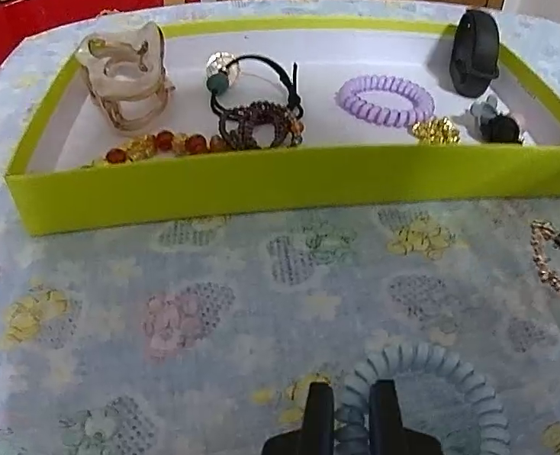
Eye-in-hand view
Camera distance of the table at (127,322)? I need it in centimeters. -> ~16.0 centimeters
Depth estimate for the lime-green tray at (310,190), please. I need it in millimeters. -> ~193 millimeters
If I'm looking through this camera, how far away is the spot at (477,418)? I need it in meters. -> ~0.117 meters
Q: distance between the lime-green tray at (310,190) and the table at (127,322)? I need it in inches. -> ~3.5 inches
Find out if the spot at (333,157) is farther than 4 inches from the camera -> Yes
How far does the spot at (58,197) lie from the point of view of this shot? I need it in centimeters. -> ~17.9 centimeters
